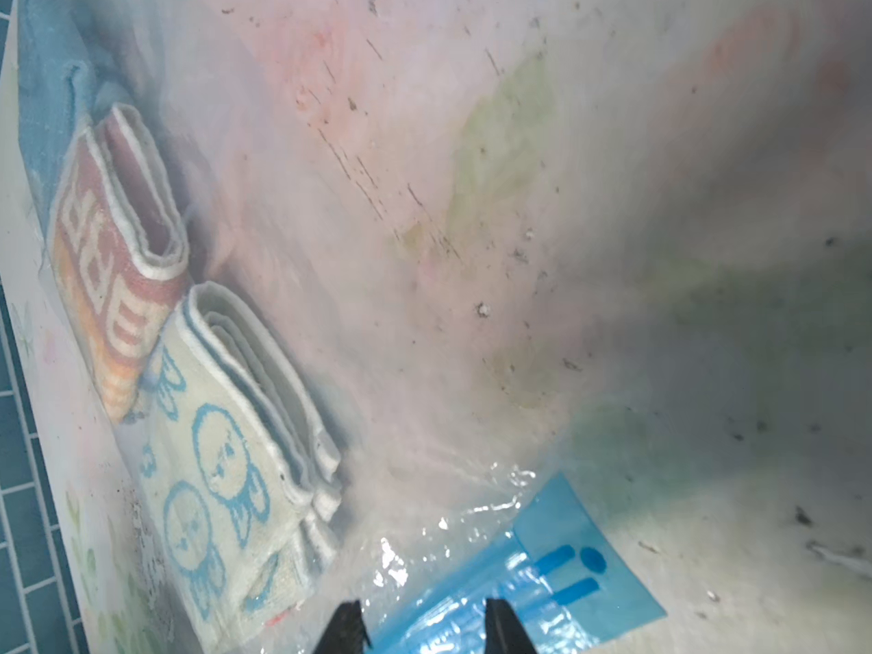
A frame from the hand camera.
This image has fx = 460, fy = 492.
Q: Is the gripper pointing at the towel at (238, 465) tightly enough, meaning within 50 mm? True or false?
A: false
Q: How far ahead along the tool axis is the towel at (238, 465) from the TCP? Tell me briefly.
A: Something like 107 mm.
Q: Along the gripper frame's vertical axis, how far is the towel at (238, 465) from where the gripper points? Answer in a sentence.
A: The gripper should go 50 mm down.
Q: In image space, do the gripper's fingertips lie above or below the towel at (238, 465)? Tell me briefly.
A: The gripper's fingertips appear below the towel at (238, 465) in the image.
